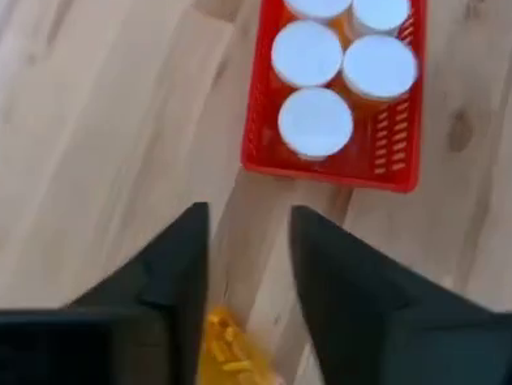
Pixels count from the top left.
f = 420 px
If the photo were rotated a quarter turn counterclockwise, would the red basket at (377, 161) end up nearer the bottom or top?
top
To centre the red basket at (377, 161) in the photo, should the red basket at (377, 161) be slid right or left, as seen from the camera?
left
